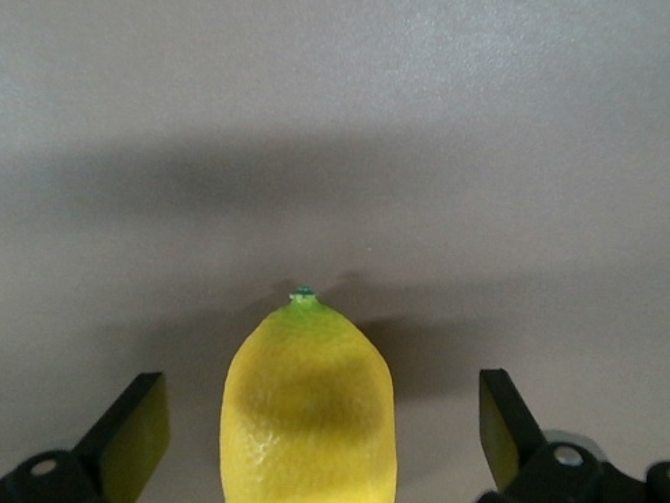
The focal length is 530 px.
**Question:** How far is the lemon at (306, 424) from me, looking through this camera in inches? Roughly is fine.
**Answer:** Roughly 6 inches.

